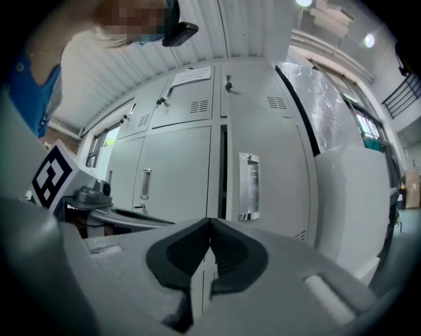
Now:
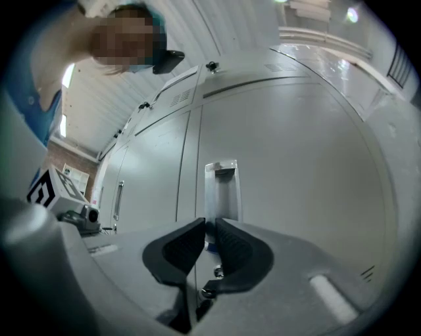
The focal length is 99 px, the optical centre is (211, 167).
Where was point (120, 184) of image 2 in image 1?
[147, 171]
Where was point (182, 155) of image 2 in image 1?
[208, 159]
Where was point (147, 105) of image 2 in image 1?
[163, 100]
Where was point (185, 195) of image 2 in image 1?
[212, 182]
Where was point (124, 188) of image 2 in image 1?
[152, 175]
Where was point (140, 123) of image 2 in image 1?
[154, 116]
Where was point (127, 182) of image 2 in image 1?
[154, 170]
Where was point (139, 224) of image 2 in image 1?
[175, 200]
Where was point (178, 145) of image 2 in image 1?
[205, 152]
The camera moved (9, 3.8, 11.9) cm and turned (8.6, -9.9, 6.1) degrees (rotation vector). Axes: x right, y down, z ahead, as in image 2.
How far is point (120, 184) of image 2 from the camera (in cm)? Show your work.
Same point in image 1: (147, 171)
Lens distortion: too large to triangulate
Depth by eye ≈ 23.3 cm
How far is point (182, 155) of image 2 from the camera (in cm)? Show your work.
Same point in image 1: (208, 159)
Lens distortion: small
Corrected for the turn = (208, 159) rotated by (-8.6, 9.9, -6.1) degrees = (225, 173)
Shift in x = 225 - 182 = 43 px
Pixels from centre = 225 - 211 = 14 px
Depth = (focal length * move right - pixels from centre * move ahead) / shift = (99 * 9 - 14 * 11.9) / 43 = (891 - 166.6) / 43 = 724.4 / 43 = 16.8 cm
